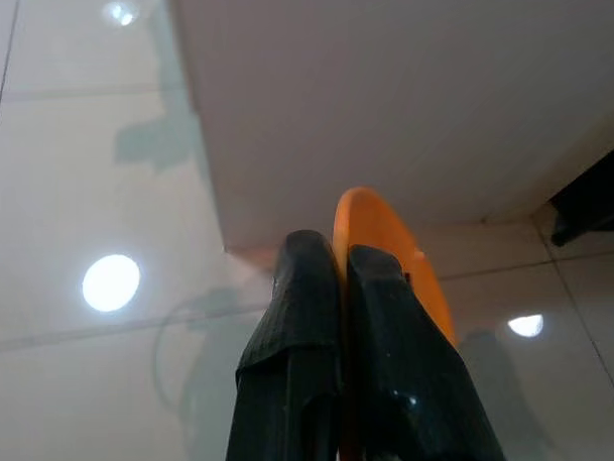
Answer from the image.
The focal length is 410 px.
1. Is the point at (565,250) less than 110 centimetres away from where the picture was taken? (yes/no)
yes
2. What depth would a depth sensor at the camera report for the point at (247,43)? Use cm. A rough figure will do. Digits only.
37
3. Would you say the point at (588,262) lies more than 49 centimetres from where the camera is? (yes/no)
yes
